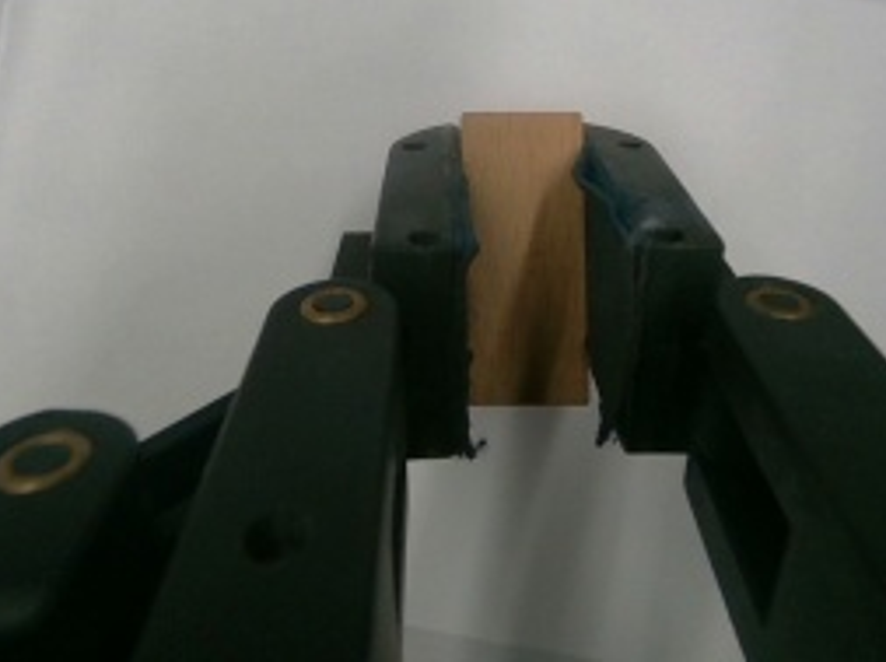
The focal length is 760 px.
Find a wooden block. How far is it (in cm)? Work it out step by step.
Location: (520, 145)
Edge pixels: (521, 115), (531, 405)
Apparent size = sqrt((531 - 521)^2 + (405 - 115)^2) = 290 px
True size ≈ 4.0 cm
Distance from the camera = focal length * true size / apparent size = 760 * 4.0 / 290 = 10.5 cm
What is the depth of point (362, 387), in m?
0.066
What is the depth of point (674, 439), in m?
0.088
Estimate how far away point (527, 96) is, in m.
0.119
